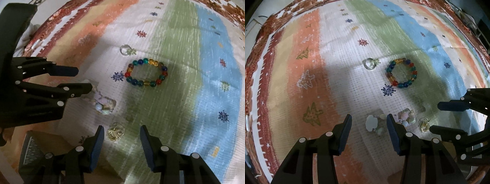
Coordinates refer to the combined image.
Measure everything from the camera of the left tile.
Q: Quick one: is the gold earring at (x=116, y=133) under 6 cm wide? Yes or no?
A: Yes
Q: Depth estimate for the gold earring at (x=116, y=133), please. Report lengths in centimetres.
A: Approximately 14.8 cm
